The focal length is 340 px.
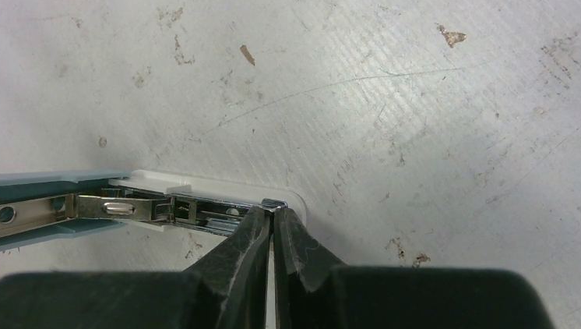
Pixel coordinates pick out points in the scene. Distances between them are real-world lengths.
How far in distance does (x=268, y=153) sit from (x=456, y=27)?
9.0 centimetres

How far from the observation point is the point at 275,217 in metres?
0.131

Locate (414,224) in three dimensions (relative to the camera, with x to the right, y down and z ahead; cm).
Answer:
(5.0, 2.4, 13.7)

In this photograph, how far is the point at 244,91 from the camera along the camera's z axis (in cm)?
16.0

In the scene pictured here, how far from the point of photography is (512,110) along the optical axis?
12.3 centimetres

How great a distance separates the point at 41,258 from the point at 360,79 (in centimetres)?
23.5

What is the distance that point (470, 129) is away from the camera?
5.04 inches

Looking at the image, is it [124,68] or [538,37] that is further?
[124,68]

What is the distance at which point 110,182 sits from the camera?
16.1cm

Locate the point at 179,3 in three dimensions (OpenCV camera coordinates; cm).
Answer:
(-5.6, -8.1, 17.0)

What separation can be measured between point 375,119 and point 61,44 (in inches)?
7.58

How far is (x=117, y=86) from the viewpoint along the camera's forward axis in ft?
0.615

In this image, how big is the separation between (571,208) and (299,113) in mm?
106

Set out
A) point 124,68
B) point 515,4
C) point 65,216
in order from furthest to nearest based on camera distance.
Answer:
point 124,68 → point 65,216 → point 515,4

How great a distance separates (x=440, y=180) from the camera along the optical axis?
133mm

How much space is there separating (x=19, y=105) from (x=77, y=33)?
0.071 metres

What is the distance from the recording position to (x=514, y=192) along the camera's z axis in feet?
0.407

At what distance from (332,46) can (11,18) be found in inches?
8.64

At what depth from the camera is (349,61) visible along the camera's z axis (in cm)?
14.2

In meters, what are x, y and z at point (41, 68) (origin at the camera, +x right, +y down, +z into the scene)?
(-0.159, -0.061, 0.209)

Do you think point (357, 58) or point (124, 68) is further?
point (124, 68)

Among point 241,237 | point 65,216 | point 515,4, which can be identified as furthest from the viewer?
point 65,216
